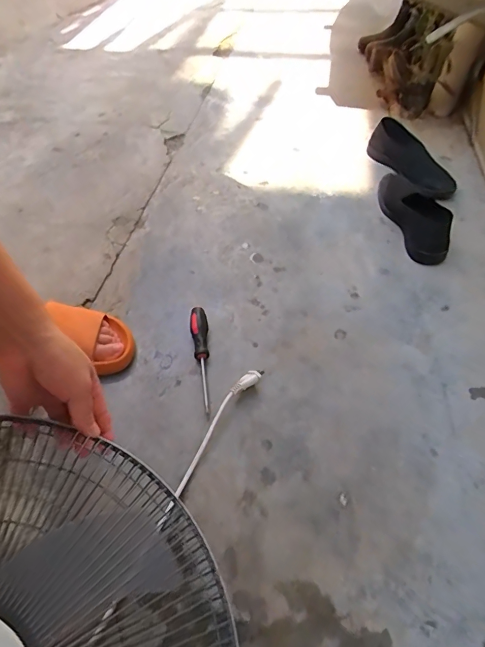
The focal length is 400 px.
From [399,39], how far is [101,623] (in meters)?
1.627

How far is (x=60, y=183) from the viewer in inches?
39.50

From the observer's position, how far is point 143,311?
2.339 feet

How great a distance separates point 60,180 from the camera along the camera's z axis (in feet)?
3.310

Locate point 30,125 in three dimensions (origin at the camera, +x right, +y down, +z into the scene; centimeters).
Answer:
(-64.7, -60.2, 122.3)

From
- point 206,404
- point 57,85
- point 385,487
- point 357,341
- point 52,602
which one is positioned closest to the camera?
point 52,602

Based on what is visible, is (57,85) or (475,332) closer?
(475,332)

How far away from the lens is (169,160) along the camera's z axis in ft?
3.384

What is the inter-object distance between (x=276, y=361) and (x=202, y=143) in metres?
0.731

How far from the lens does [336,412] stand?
59.7cm

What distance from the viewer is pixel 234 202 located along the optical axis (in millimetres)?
914

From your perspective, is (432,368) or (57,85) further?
(57,85)

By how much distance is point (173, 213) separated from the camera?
2.974 feet

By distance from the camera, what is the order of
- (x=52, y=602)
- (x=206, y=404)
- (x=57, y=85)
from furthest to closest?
(x=57, y=85)
(x=206, y=404)
(x=52, y=602)

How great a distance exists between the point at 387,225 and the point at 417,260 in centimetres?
11.8

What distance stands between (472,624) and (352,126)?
3.647ft

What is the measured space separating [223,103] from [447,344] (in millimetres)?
1014

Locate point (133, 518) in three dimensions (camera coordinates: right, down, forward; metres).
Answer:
(-0.109, 0.195, 0.402)

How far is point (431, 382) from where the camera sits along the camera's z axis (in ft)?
2.092

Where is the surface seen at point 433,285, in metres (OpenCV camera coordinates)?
(0.359, -0.071, 0.752)

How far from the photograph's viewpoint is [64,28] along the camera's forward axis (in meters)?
1.765

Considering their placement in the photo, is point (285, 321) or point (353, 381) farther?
point (285, 321)

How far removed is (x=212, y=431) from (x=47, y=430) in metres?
0.235
